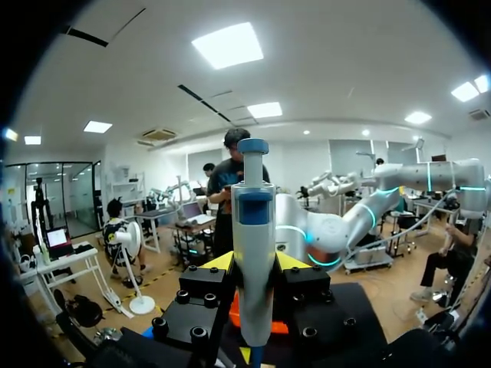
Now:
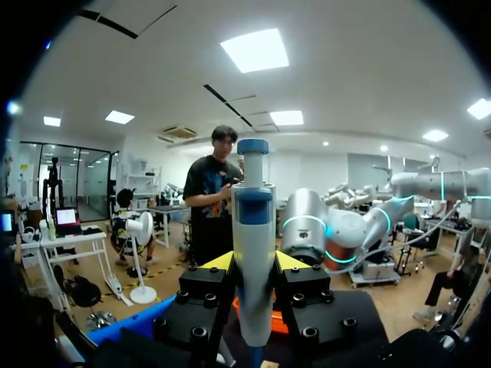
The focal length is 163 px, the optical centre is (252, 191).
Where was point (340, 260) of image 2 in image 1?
[324, 263]
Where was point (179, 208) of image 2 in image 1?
[165, 212]
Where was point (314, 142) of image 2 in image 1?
[294, 132]
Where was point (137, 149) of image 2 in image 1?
[118, 157]
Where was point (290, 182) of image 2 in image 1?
[273, 174]
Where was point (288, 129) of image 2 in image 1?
[266, 121]
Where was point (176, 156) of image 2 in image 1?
[157, 159]
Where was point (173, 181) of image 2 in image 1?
[156, 185]
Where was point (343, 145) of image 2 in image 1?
[324, 132]
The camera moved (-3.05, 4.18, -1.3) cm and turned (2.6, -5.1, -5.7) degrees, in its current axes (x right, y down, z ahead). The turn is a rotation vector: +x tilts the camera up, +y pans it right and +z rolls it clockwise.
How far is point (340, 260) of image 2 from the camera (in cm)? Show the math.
Same point in image 1: (324, 263)
Lens distortion: too large to triangulate
Estimated depth ≈ 33.8 cm
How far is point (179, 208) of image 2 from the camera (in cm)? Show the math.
Same point in image 1: (165, 212)
Lens distortion: too large to triangulate
Estimated depth ≈ 309.2 cm
